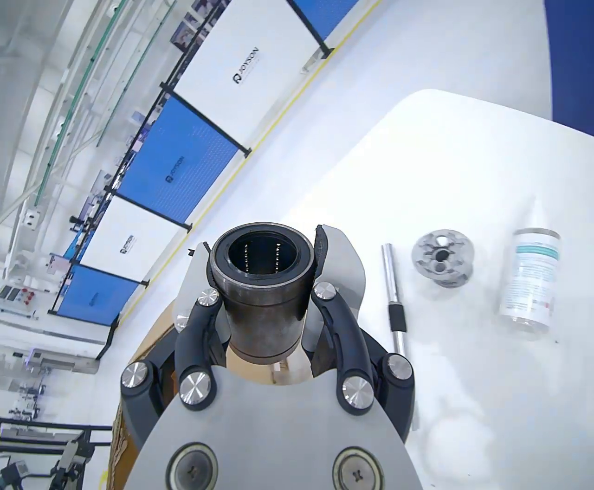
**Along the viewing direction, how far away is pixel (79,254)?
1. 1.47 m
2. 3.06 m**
2.

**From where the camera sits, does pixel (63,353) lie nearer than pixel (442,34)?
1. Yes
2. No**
2.

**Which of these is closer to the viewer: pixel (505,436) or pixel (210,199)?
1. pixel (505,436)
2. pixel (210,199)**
1.

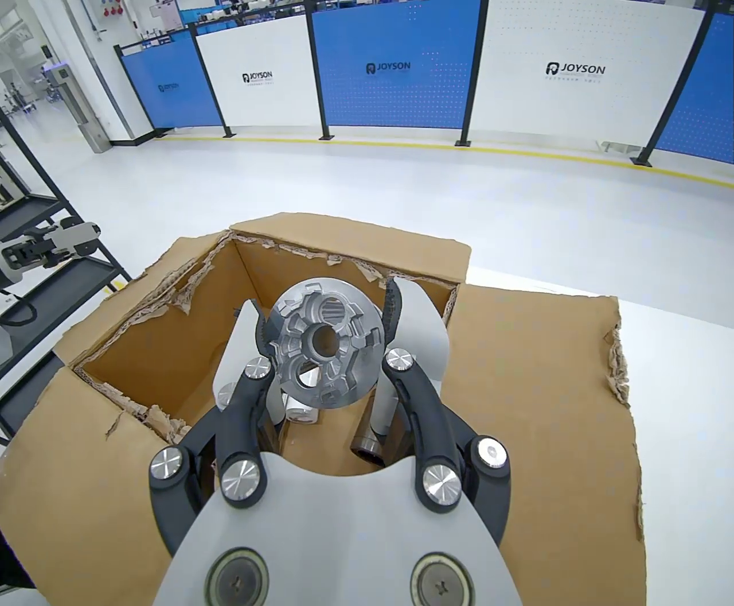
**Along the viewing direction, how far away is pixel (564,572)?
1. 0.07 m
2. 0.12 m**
2.

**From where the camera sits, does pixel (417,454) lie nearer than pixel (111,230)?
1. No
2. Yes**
2.

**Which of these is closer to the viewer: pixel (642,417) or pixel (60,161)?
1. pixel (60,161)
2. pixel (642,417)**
2.

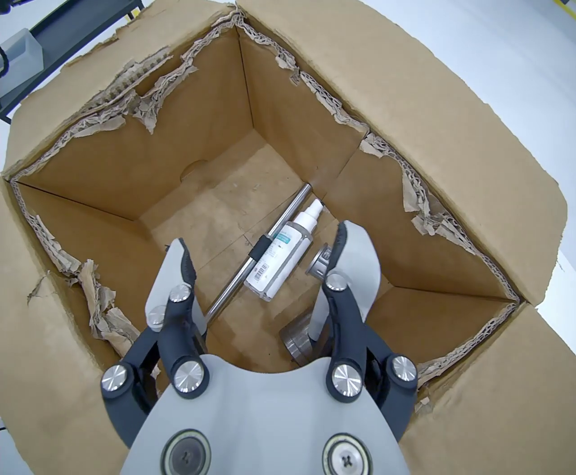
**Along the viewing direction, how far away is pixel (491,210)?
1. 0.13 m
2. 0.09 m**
1.

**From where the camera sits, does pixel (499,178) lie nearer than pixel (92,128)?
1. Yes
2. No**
1.

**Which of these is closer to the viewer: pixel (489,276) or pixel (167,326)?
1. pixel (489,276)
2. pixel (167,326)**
2.

